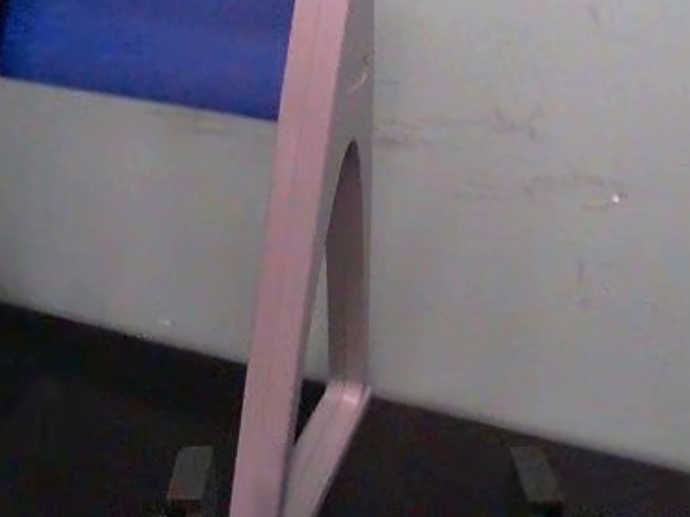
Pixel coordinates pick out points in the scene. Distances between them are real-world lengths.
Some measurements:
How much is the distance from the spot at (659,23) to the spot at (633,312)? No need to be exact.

They're about 152 millimeters apart.

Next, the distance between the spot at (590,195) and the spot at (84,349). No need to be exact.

Straight line: 328 millimeters.

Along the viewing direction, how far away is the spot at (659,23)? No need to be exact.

Estimated at 342 millimeters.

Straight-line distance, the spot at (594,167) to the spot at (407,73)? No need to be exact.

Straight line: 108 millimeters.

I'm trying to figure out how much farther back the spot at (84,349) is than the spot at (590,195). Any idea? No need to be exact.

By about 96 millimeters.

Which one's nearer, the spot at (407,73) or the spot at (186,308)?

The spot at (407,73) is the nearer one.

